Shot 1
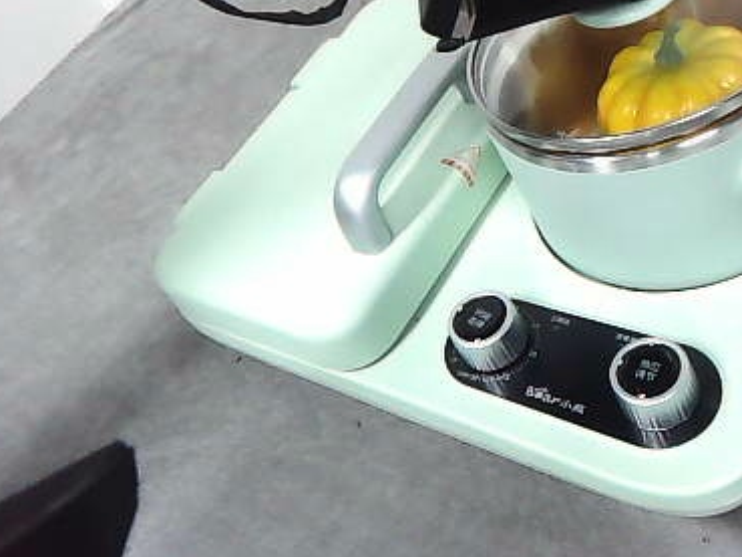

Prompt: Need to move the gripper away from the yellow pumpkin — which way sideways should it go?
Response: Left

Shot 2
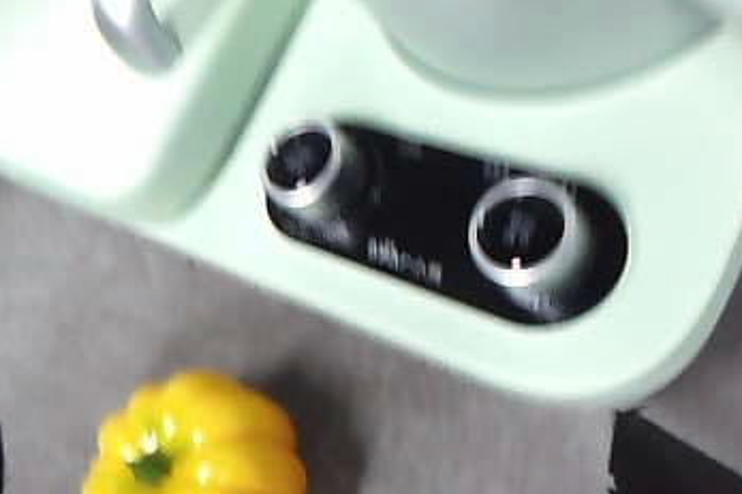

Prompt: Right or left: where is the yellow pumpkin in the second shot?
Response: Left

